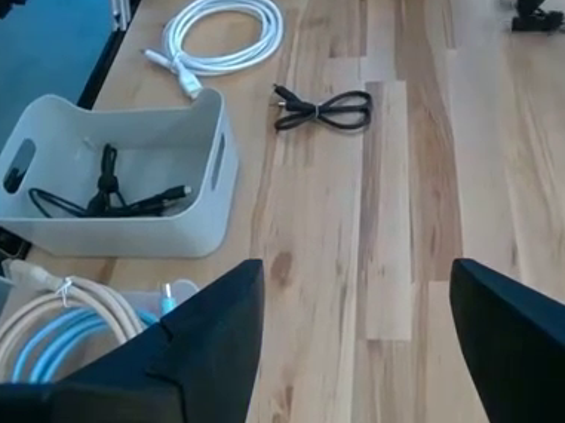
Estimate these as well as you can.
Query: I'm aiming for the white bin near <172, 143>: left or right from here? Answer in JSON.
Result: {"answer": "left"}
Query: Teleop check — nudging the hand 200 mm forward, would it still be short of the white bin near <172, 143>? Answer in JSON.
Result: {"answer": true}
